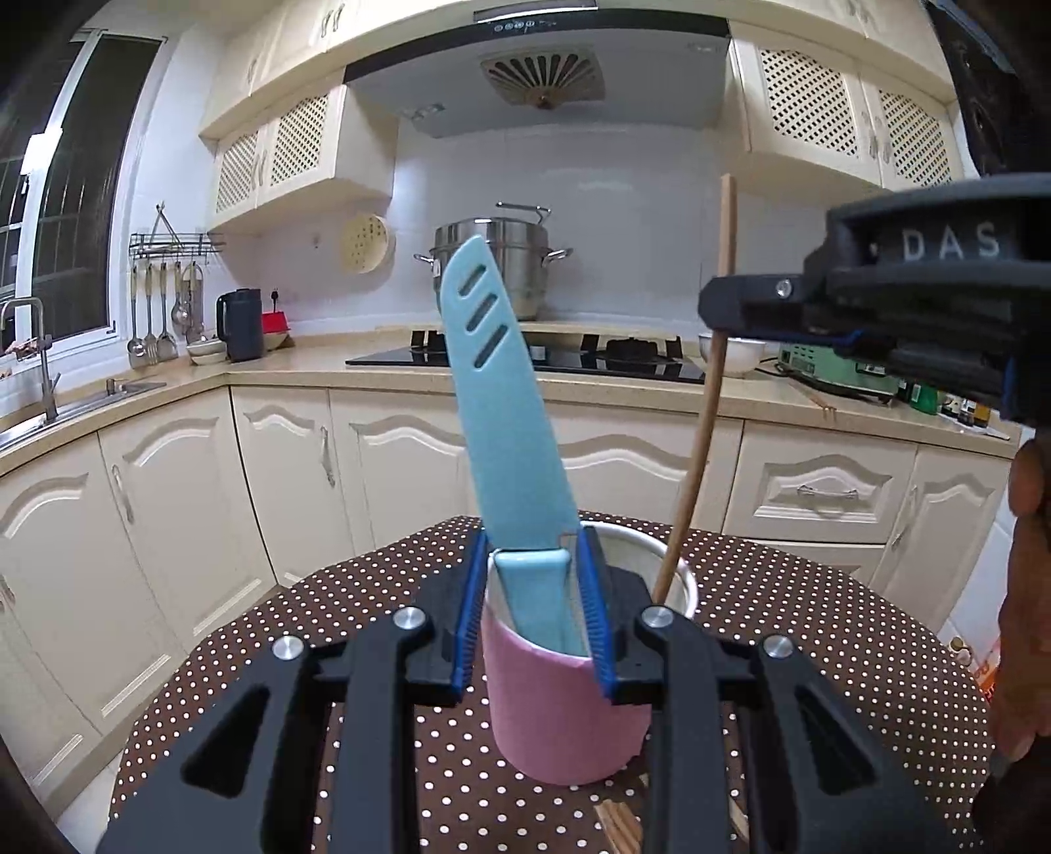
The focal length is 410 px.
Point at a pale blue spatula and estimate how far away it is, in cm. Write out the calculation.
Pixel: (527, 505)
Opposite edges: (471, 462), (554, 438)
Apparent size = √((554 − 471)² + (462 − 438)²) = 86 px
Physical size ≈ 2.5 cm
Distance from the camera = focal length × physical size ÷ apparent size = 410 × 2.5 ÷ 86 = 11.9 cm
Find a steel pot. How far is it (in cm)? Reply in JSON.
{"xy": [519, 247], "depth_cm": 83.4}
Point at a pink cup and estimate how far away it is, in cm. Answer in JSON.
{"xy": [556, 728], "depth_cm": 11.6}
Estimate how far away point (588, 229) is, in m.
1.079
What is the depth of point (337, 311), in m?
1.385
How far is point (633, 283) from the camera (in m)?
1.096
